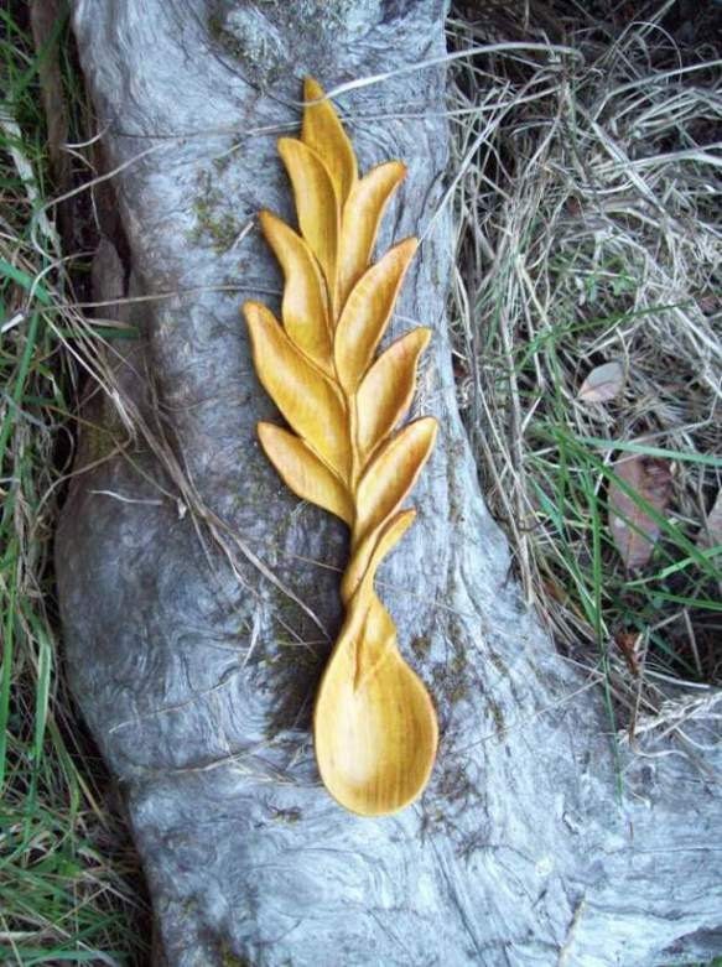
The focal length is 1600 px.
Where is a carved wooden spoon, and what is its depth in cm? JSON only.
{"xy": [348, 447], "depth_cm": 65.6}
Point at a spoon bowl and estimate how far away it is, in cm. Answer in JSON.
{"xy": [374, 733], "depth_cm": 65.0}
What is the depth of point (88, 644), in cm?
68.3
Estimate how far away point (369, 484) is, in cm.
65.3
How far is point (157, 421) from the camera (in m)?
0.676
